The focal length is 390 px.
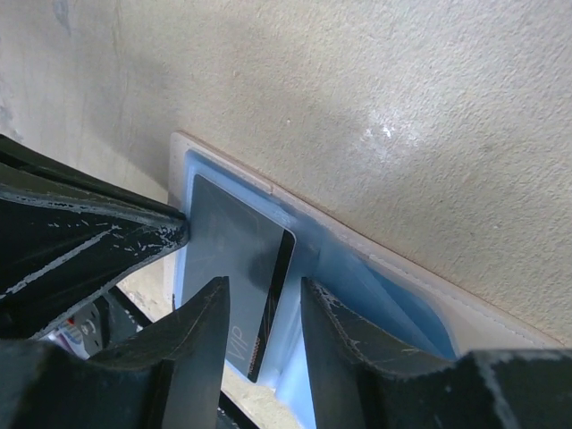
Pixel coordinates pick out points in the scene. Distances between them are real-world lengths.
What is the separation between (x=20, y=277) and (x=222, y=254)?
2.98 inches

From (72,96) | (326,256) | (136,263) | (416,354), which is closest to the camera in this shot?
(416,354)

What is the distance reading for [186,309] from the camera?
0.10 metres

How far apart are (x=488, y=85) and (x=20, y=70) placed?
0.28 m

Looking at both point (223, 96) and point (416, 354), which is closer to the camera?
point (416, 354)

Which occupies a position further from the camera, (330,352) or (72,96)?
(72,96)

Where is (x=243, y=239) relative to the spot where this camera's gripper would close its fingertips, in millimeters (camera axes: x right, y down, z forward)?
(-9, -18, 11)

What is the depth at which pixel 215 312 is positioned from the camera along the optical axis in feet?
0.33

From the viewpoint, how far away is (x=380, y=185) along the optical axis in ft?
0.39

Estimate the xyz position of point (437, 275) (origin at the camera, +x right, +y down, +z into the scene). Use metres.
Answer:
(0.045, 0.018, 0.117)

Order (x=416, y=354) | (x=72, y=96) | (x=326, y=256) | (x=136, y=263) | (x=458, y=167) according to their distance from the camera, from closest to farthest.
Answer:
1. (x=416, y=354)
2. (x=458, y=167)
3. (x=326, y=256)
4. (x=136, y=263)
5. (x=72, y=96)

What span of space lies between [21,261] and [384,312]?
12.6 centimetres

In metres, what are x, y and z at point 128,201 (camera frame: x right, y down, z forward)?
(-0.063, -0.005, 0.152)

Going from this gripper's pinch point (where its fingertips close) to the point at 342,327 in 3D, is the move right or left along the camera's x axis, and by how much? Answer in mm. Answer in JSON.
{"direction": "right", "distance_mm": 22}

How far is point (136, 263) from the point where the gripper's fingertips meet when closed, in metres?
0.06

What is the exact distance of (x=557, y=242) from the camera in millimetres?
95

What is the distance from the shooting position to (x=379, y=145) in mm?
114

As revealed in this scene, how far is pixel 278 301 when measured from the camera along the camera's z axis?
15.8cm

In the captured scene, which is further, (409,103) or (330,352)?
(409,103)

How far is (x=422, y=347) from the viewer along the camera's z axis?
0.12 metres

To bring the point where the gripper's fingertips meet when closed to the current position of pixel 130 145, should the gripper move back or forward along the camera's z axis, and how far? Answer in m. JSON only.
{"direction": "forward", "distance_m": 0.050}

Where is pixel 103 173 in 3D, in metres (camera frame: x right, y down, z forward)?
(-0.111, -0.025, 0.229)

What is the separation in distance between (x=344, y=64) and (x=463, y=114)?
0.116 feet

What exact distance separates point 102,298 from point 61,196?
20.6 cm

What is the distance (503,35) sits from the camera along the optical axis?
0.283 feet

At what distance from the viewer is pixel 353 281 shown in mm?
133
